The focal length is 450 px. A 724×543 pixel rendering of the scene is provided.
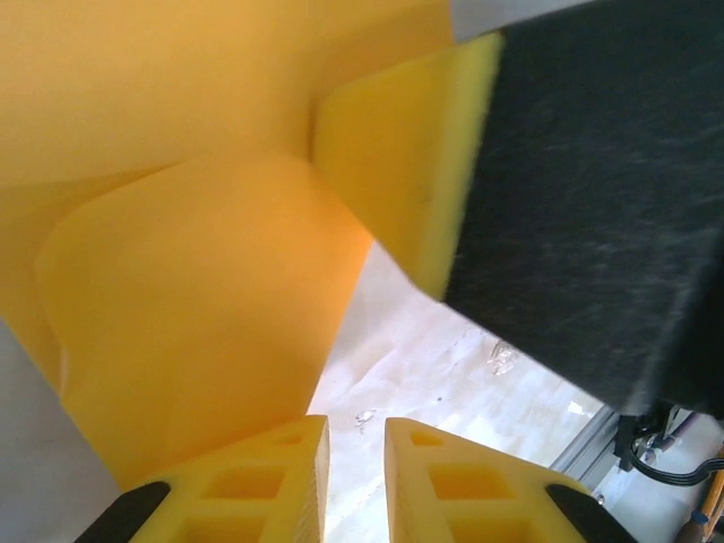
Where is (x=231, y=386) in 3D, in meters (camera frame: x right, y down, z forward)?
(-0.026, 0.023, 0.092)

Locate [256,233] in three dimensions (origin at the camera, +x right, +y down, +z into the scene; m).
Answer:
(-0.019, -0.008, 0.085)

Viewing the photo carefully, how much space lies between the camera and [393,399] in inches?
5.02

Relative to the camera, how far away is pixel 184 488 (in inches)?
2.47

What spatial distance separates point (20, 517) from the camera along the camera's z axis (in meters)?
0.074

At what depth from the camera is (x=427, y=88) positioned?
0.180 ft

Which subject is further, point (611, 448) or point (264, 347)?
point (611, 448)

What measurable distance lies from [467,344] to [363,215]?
0.277 ft

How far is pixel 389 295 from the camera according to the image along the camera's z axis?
0.113 m

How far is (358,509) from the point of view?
5.25 inches

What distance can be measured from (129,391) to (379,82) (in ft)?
0.220

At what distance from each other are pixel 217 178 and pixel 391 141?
0.032m

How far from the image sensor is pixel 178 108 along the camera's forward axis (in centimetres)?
6.9

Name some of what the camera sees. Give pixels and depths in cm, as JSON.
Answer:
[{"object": "paper", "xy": [192, 339], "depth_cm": 8.4}]

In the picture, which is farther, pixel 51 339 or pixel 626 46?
pixel 51 339

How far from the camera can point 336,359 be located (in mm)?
108
